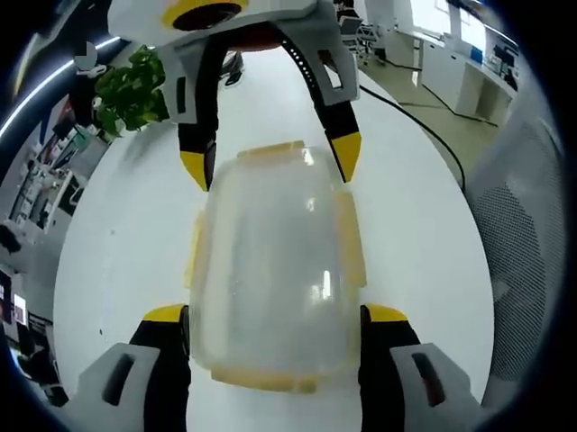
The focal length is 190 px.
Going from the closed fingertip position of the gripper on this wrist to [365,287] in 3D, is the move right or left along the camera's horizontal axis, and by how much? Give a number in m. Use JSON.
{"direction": "right", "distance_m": 0.077}

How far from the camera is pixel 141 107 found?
32.5 cm

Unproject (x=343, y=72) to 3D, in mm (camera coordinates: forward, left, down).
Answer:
(80, -33, -82)

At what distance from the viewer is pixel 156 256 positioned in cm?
23.1

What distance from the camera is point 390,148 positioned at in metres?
0.226

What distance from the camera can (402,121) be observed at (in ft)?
0.814

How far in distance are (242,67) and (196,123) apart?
691mm

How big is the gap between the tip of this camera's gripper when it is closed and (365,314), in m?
0.059

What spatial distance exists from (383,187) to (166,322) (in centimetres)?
23.5

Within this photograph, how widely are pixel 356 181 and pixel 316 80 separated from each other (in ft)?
0.481

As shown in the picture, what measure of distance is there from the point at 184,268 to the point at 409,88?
9.230ft

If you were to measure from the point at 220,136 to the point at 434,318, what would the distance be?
0.426 m

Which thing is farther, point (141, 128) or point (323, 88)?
point (141, 128)

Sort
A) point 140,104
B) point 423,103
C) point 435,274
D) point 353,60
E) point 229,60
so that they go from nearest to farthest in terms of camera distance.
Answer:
point 353,60 → point 435,274 → point 140,104 → point 229,60 → point 423,103

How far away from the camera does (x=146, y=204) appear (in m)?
0.296

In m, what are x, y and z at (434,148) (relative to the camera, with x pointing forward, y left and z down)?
(0.209, -0.227, -0.107)

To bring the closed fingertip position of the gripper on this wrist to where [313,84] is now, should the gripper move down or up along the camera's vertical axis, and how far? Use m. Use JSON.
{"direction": "up", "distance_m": 0.129}

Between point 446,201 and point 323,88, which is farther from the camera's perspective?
point 446,201

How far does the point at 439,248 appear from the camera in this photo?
0.492 feet

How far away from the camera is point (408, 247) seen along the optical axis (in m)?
0.162

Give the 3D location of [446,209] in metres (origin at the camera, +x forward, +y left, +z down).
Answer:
(0.166, -0.192, -0.011)

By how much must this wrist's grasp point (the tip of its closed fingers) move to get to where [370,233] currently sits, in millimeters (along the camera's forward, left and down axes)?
(55, -90, -35)

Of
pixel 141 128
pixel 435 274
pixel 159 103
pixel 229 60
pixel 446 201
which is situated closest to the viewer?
pixel 435 274

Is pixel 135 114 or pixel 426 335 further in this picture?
pixel 135 114

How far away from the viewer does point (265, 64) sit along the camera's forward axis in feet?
1.806

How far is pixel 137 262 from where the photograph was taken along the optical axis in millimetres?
236

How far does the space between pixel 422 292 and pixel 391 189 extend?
0.397 feet
